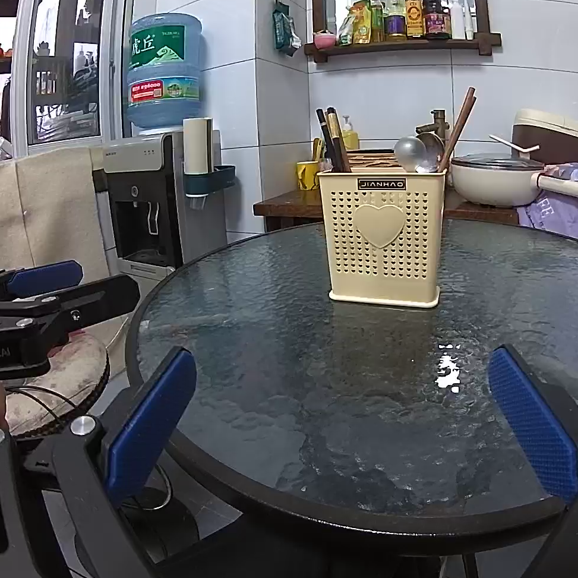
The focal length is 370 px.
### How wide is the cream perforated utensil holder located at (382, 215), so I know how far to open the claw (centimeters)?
Looks like 13.3 centimetres.

